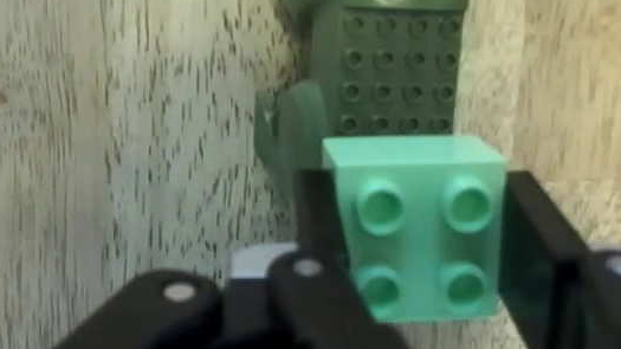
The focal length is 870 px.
**So how far away from us is point x=47, y=121 in this picture in inches? Tell me briefly.**
Roughly 9.4in from the viewpoint.

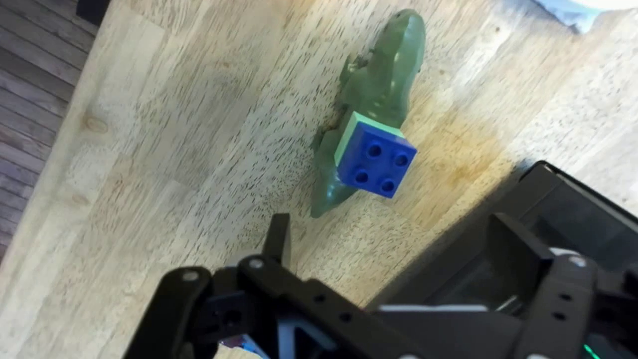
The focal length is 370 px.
**So how far away from us is point x=303, y=257 in this picture in inches? Tell me briefly.**
Roughly 13.3in from the viewpoint.

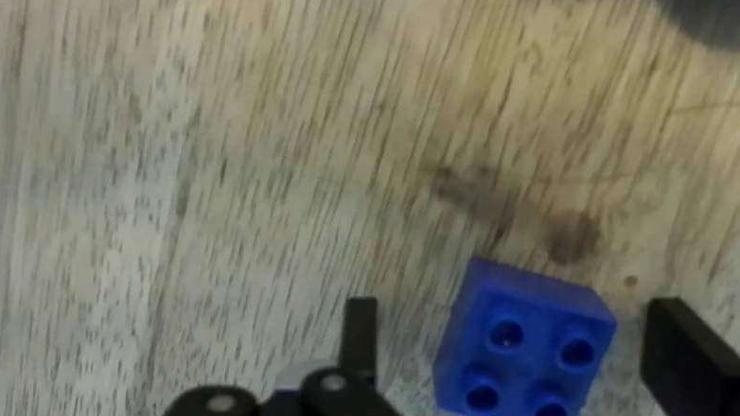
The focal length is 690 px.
**So how far away from us is point x=516, y=345 in this picture in inches? Tell me briefly.**
Roughly 5.7in from the viewpoint.

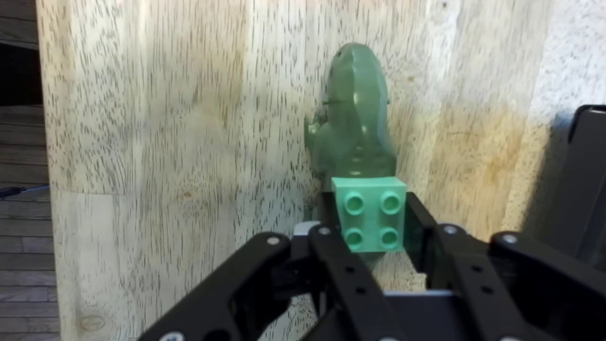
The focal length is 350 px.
**So how far away from us is point x=359, y=147 in this picture in inches? Tell me briefly.**
Roughly 6.6in from the viewpoint.

